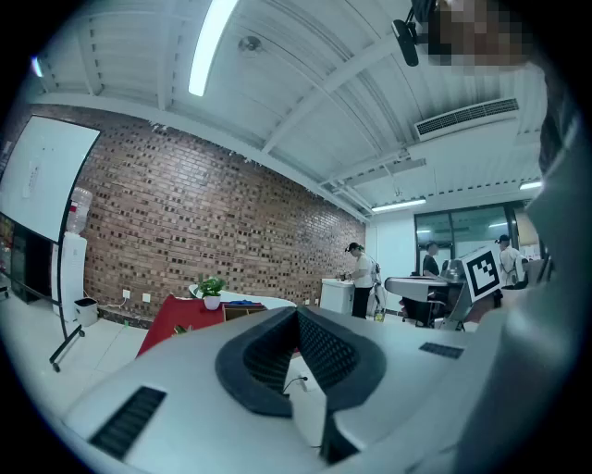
<question>Point (308,210) and point (192,236): which is further from the camera?</question>
<answer>Point (308,210)</answer>
<question>Compute the depth difference, point (398,197) minus point (222,155).</question>
<answer>Around 168 centimeters</answer>
<question>Let me know the depth of point (393,257).</question>
<answer>Around 379 centimeters</answer>
